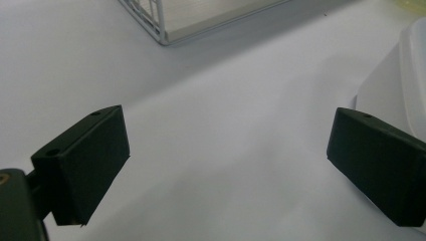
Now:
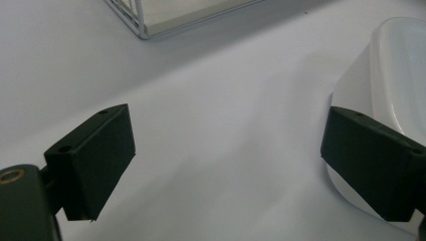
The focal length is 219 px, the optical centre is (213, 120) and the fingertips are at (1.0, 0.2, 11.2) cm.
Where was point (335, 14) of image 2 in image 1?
[357, 15]
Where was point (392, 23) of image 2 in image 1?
[423, 21]
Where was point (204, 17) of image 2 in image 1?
[223, 22]
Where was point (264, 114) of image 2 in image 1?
[282, 119]
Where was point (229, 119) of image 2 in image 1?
[245, 124]
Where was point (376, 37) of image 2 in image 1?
[405, 37]
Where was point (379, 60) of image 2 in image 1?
[410, 61]
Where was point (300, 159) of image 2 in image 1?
[321, 163]
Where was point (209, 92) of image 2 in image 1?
[227, 97]
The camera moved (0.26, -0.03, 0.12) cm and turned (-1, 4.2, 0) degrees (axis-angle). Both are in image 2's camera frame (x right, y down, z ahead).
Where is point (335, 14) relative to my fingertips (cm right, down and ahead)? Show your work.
Match in image 1: (357, 15)
Lens distortion: small
With the camera's turn undone = (357, 15) rotated by (1, -4.2, 0) degrees = (336, 15)
Disparity in x = 336 − 335 = 1 px, too small to triangulate
Depth by eye ≈ 27.0 cm
Right of the camera ≈ 15.2 cm
Down from the camera ≈ -13.3 cm
From the fingertips = (right, down, depth) − fingertips = (15.2, -13.3, 27.0) − (1.0, 0.2, 11.2) = (14.2, -13.5, 15.8) cm
Between the fingers? no
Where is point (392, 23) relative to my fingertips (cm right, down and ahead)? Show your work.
Match in image 1: (423, 21)
Lens distortion: small
With the camera's turn undone = (423, 21) rotated by (1, -4.2, 0) degrees = (396, 23)
Disparity in x = 396 − 392 = 4 px, too small to triangulate
Depth by eye ≈ 15.6 cm
Right of the camera ≈ 12.9 cm
Down from the camera ≈ -7.0 cm
From the fingertips = (right, down, depth) − fingertips = (12.9, -7.0, 15.6) − (1.0, 0.2, 11.2) = (11.9, -7.2, 4.4) cm
Between the fingers? no
